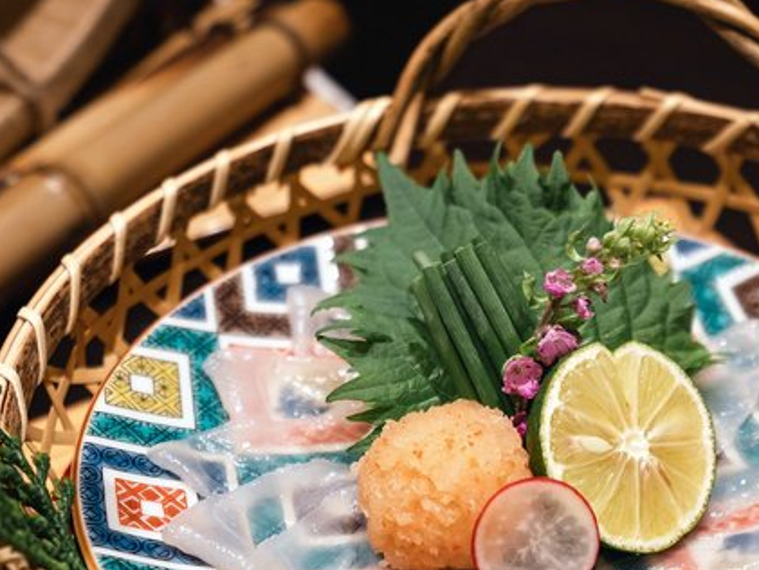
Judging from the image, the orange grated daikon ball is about 40 mm long.
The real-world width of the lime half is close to 48 mm.
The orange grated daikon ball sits 463 mm from the camera.
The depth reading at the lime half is 483 mm.
